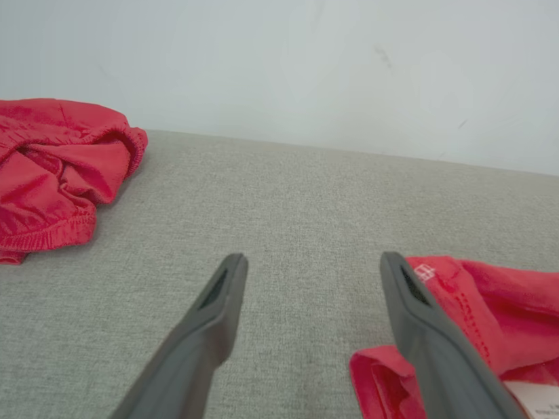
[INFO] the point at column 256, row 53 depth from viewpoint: 52.1 cm
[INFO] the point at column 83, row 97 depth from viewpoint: 57.2 cm
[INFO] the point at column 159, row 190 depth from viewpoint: 28.5 cm
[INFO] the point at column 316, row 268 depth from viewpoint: 21.6 cm
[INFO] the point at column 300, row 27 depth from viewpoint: 50.0 cm
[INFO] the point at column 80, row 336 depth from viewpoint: 17.4 cm
